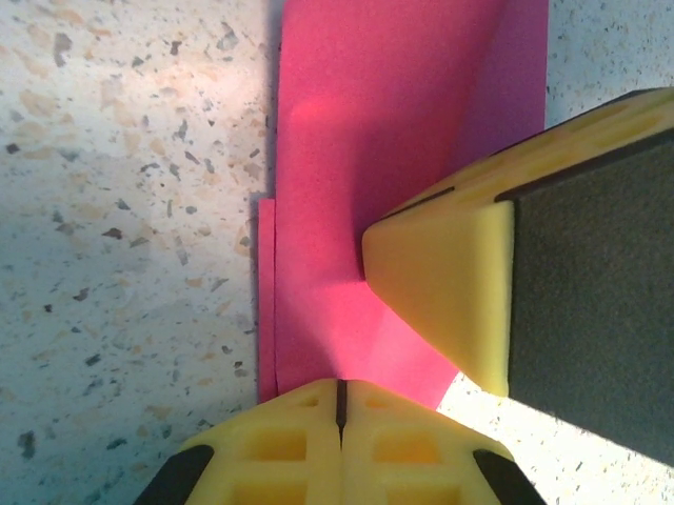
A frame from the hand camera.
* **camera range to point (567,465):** 161 mm
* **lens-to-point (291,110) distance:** 83 mm
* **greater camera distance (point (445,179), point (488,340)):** point (445,179)
